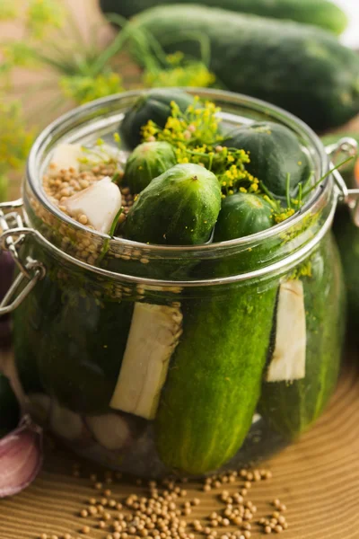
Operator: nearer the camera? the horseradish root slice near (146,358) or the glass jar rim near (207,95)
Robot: The horseradish root slice.
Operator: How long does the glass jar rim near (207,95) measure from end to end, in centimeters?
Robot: Around 10.8 centimeters.
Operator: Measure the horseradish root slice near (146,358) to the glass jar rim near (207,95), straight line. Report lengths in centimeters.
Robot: Around 12.1 centimeters.
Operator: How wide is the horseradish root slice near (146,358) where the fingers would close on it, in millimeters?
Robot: Around 14 millimeters.
